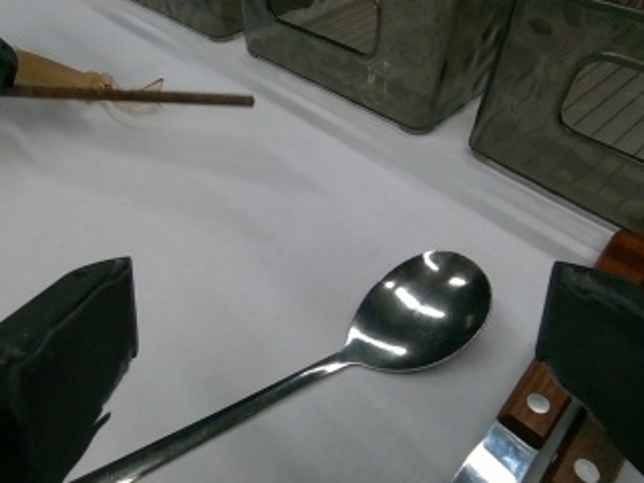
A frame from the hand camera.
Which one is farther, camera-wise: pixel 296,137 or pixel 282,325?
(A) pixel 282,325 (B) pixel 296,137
B
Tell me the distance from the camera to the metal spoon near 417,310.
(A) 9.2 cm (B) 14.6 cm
B
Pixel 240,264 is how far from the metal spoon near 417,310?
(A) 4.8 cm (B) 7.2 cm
B
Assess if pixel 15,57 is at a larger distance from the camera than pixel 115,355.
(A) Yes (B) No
A
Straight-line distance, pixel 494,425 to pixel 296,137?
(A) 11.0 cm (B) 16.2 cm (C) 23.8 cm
B
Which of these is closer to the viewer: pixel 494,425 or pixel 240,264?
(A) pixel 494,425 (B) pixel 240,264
A
